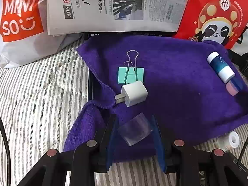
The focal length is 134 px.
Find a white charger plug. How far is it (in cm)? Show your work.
Location: (133, 95)
Endpoints: (116, 99), (146, 89)
Span in the image = √((146 - 116)² + (99 - 89)²) = 32 px
Real span ≈ 4.4 cm
Depth = focal length × real span / span in the image = 134 × 4.4 / 32 = 18.4 cm
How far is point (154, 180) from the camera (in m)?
0.138
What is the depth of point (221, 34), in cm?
29.1
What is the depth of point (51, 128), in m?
0.157
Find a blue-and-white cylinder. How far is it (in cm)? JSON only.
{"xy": [221, 68], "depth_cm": 25.8}
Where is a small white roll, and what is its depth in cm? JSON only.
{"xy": [233, 139], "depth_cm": 15.6}
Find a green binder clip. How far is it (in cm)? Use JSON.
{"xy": [130, 74], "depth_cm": 21.4}
